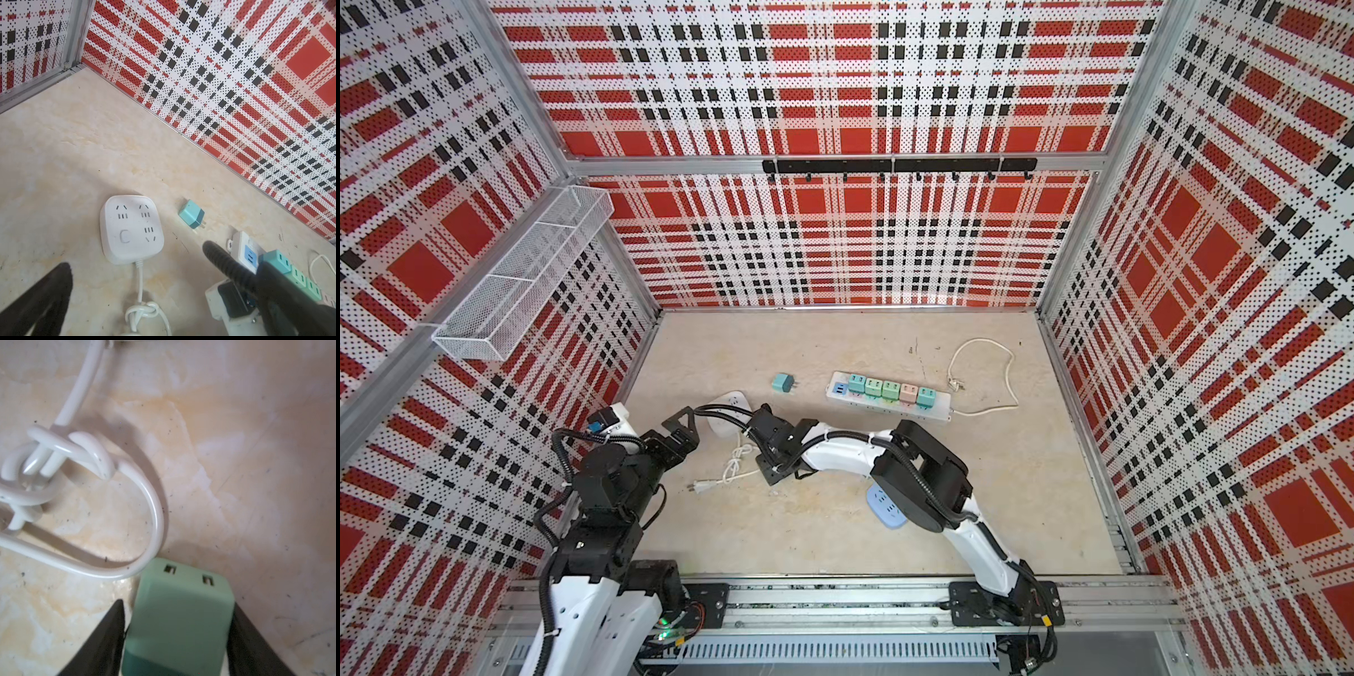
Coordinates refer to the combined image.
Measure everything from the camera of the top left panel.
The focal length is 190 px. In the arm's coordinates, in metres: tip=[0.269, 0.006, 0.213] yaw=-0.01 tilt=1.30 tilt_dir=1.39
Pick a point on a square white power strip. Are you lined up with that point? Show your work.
Square white power strip: pixel (112, 247)
Spot straight below the gripper: (70, 329)
Offset right in the picture: about 0.023 m
Offset up in the picture: about 0.084 m
Picture right, in the arm's axes = (cos(yaw), sin(yaw)) = (cos(-0.01), sin(-0.01)) = (1.000, -0.010)
Picture up, in the arm's axes = (-sin(yaw), cos(yaw)) = (0.010, 1.000)
Move = offset right * picture right + offset up * picture up = 0.023 * (1.000, -0.010) + 0.084 * (0.010, 1.000) = (0.024, 0.084) m
Goal = tip + move = (0.269, 0.006) + (0.024, 0.084) = (0.293, 0.090) m
Length of the move = sqrt(0.024^2 + 0.084^2) = 0.087 m
Lined up (within 0.02 m)? 0.087 >= 0.02, so no
